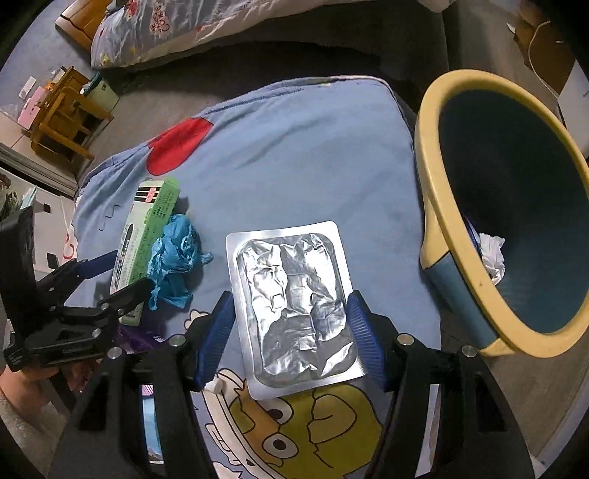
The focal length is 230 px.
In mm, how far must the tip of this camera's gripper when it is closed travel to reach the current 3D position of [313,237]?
40

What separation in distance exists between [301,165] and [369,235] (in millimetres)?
72

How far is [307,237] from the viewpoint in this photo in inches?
5.18

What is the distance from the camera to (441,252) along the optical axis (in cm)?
10.4

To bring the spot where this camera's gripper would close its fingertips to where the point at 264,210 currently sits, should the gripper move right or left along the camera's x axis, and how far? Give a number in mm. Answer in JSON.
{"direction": "left", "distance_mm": 21}

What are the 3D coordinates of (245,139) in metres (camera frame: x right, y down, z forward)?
(-0.041, -0.090, 0.184)

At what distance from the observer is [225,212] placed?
0.569 ft

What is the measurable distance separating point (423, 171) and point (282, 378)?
14.2 centimetres

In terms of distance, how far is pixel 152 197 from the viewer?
14.6cm

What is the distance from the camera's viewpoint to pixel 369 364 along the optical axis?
80mm

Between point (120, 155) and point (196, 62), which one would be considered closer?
point (120, 155)

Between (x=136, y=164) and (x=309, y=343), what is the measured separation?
26.8 centimetres

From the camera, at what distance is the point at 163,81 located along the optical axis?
72.7 cm

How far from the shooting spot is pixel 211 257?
16.8 cm

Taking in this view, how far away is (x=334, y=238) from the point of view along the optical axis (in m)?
0.135

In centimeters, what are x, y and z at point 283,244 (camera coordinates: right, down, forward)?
(-0.5, 0.2, 12.8)

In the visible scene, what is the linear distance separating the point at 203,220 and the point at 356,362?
15.5cm

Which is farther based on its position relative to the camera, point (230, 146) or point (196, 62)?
point (196, 62)

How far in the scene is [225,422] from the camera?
13.3 centimetres

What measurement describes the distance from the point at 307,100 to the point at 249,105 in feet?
0.187

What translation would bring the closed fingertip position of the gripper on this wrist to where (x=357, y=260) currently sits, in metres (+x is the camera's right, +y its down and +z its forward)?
(0.040, -0.024, 0.008)

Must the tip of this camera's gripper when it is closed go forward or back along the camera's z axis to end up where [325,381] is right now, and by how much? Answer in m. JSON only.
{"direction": "back", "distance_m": 0.025}

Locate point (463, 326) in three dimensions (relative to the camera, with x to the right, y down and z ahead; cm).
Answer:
(10.2, 5.0, 9.8)

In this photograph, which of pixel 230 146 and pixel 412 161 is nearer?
pixel 412 161

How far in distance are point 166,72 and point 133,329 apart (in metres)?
1.181

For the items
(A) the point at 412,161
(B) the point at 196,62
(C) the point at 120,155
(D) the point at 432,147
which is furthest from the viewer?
(B) the point at 196,62

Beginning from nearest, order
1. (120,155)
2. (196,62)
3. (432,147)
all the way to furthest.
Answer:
(432,147)
(120,155)
(196,62)
